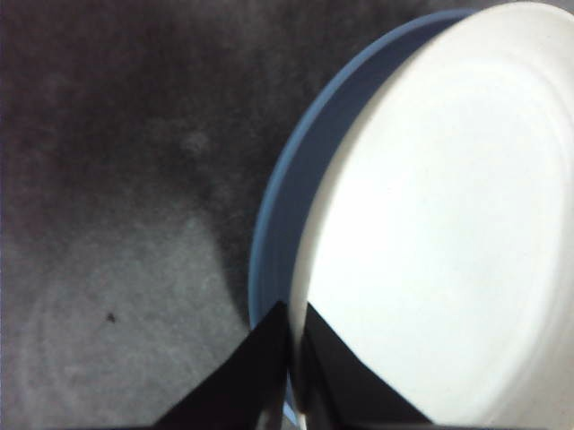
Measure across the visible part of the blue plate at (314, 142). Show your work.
True span ≈ 13.6 cm
Edges: (248, 282), (417, 19)
Apparent span = √((417 − 248)² + (282 − 19)²) = 313 px
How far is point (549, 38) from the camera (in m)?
0.144
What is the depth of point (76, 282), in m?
0.140
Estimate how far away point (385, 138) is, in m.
0.128
